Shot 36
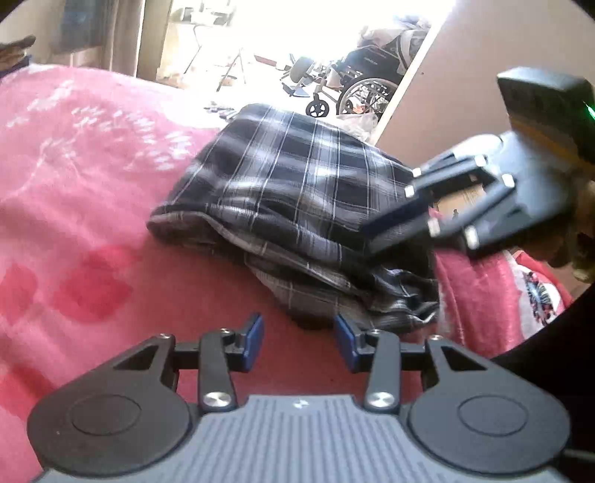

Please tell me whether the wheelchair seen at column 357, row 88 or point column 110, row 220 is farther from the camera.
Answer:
The wheelchair seen at column 357, row 88.
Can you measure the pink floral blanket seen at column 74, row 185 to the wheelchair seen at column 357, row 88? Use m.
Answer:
Around 1.705 metres.
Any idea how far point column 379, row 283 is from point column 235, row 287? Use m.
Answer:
Around 0.102 metres.
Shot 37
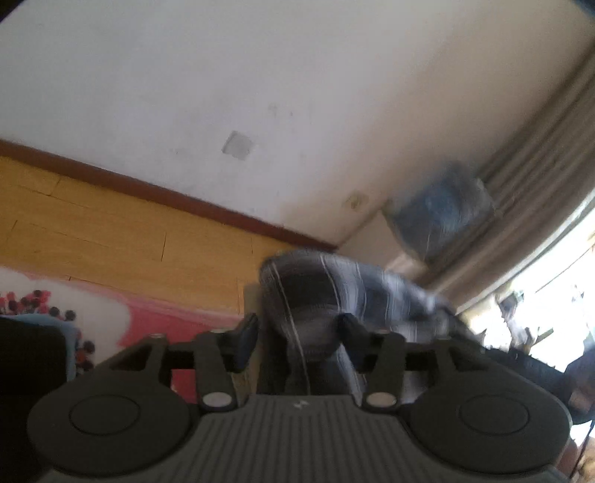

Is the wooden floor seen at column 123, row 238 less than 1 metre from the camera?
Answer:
Yep.
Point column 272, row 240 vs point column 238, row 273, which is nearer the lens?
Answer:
Point column 238, row 273.
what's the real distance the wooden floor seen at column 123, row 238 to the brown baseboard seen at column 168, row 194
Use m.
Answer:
Around 0.240 metres.
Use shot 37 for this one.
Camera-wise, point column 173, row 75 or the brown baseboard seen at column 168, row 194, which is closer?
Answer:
Point column 173, row 75.
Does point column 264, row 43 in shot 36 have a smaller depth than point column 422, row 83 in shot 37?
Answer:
Nope.
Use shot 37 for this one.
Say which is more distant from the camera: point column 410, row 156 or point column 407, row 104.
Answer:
Point column 410, row 156.
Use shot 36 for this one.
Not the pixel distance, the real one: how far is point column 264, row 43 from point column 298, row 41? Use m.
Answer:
Around 0.383 metres.
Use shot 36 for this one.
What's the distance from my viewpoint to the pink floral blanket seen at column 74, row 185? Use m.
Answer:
Around 0.171 metres.
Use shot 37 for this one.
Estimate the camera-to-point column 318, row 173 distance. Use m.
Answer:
Around 1.013 metres.
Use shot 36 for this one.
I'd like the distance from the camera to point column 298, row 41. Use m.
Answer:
Around 2.286 metres.
